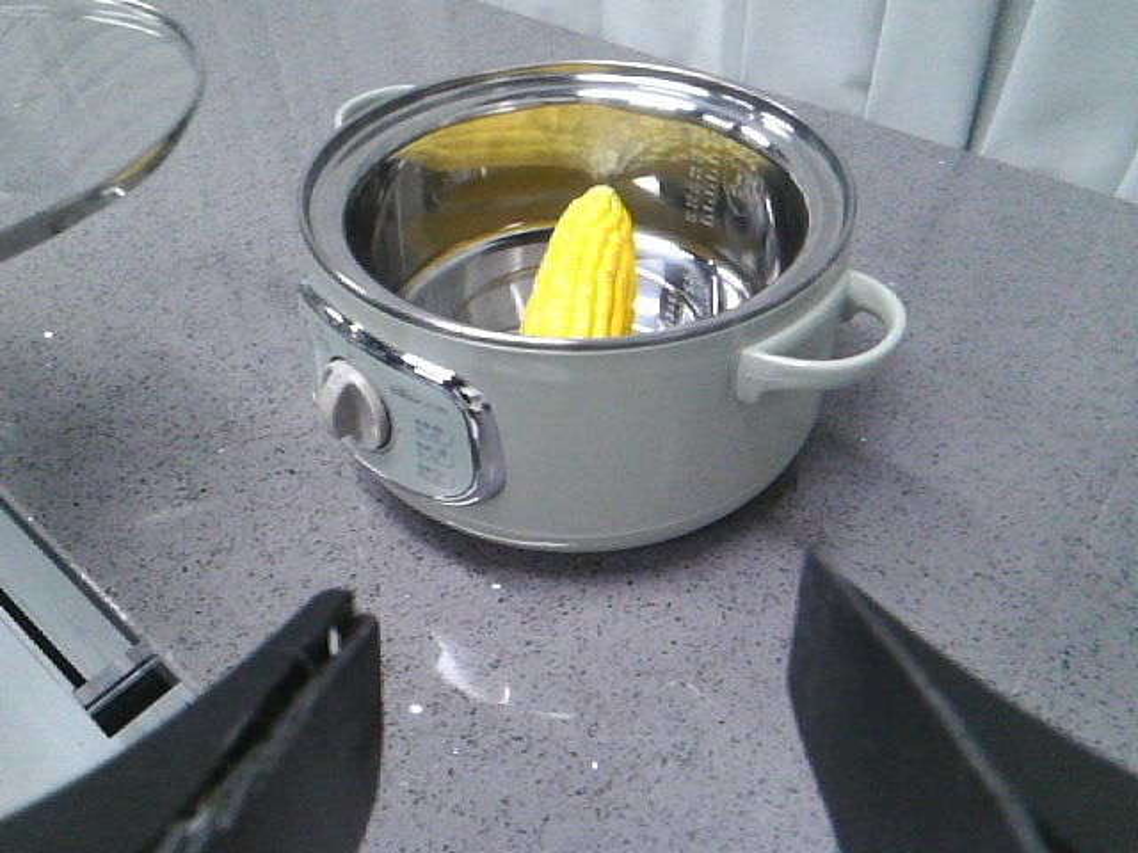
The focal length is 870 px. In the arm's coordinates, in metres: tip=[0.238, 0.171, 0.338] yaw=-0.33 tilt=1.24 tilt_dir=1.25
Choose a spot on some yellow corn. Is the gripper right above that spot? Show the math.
Yellow corn: at (587, 265)
Where the gripper would land: below the image
Gap right in the image: about 0.003 m
Gap up in the image: about 0.283 m
Image right, in the arm's axes = (cos(yaw), sin(yaw)) = (cos(-0.33), sin(-0.33)) = (0.946, -0.324)
Image up, in the arm's axes = (-sin(yaw), cos(yaw)) = (0.324, 0.946)
Move = gap right * image right + gap up * image up = 0.003 * (0.946, -0.324) + 0.283 * (0.324, 0.946) = (0.095, 0.267) m
Goal = tip + move = (0.238, 0.171) + (0.095, 0.267) = (0.333, 0.438) m
Distance to move = sqrt(0.095^2 + 0.267^2) = 0.283 m
Lined up (within 0.02 m)? 0.283 >= 0.02, so no
